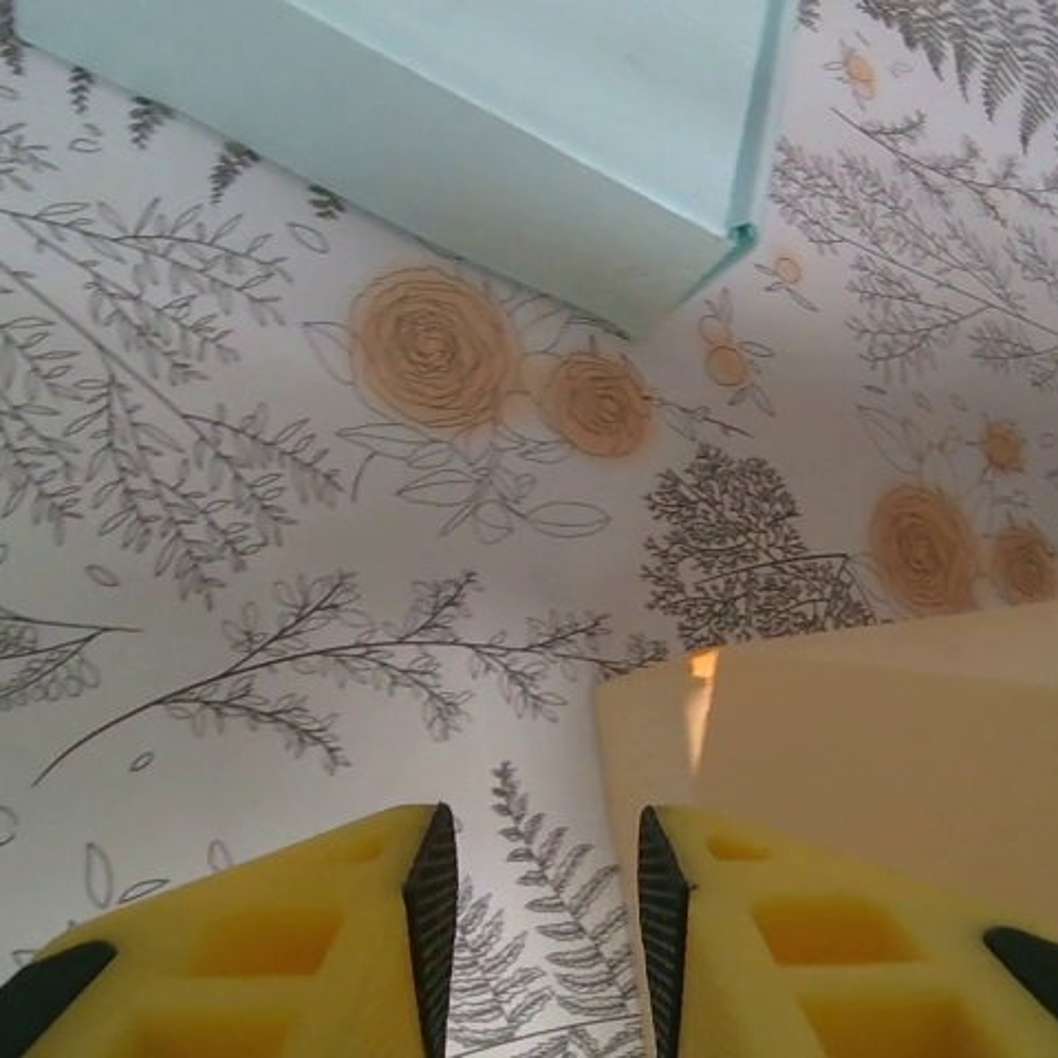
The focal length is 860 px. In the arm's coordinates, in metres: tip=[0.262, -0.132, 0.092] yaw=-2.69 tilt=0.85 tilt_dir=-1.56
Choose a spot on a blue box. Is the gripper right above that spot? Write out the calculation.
Blue box: pixel (483, 113)
Going straight down, the gripper lands at: (366, 825)
Offset right in the image ≈ 0.006 m
Offset up in the image ≈ 0.131 m
Image right, in the arm's axes = (cos(yaw), sin(yaw)) = (cos(-2.69), sin(-2.69)) = (-0.900, -0.436)
Image up, in the arm's axes = (-sin(yaw), cos(yaw)) = (0.436, -0.900)
Move = offset right * image right + offset up * image up = 0.006 * (-0.900, -0.436) + 0.131 * (0.436, -0.900) = (0.052, -0.121) m
Goal = tip + move = (0.262, -0.132) + (0.052, -0.121) = (0.314, -0.253) m
Length of the move = sqrt(0.052^2 + (-0.121)^2) = 0.132 m
Lined up (within 0.02 m)? 0.132 >= 0.02, so no
